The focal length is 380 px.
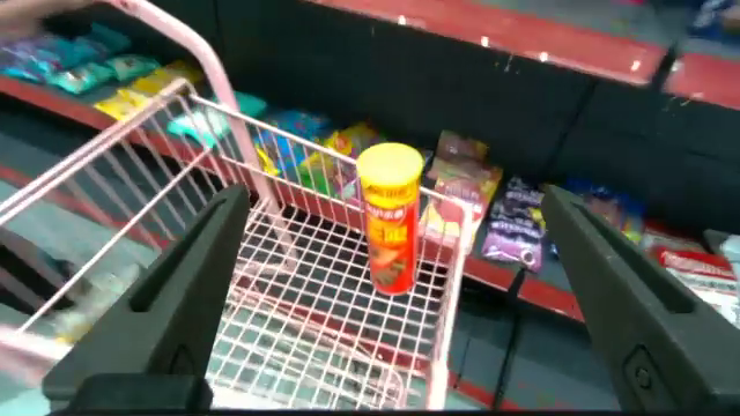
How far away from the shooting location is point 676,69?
0.389 metres

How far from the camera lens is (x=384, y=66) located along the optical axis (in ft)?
2.731

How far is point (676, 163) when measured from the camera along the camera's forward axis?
2.410 feet

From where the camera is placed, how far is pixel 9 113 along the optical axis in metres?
1.609

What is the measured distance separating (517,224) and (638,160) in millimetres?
284

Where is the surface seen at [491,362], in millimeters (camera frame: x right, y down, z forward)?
(321, 387, 985)

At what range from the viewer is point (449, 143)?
891 mm

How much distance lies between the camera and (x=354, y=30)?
31.62 inches

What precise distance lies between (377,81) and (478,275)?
487mm

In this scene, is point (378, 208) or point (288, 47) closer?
point (378, 208)

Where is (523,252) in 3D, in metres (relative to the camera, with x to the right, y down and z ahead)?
(0.286, 0.070, 0.699)

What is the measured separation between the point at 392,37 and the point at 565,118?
39.3 centimetres

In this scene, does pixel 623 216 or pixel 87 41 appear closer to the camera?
pixel 623 216

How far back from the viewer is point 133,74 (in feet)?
3.271

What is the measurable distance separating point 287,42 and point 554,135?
642 mm

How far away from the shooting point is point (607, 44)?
15.70 inches

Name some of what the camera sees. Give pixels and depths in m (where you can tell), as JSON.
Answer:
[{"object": "cart", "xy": [289, 346]}, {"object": "can", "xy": [389, 217], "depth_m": 0.417}]

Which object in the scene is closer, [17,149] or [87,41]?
[87,41]
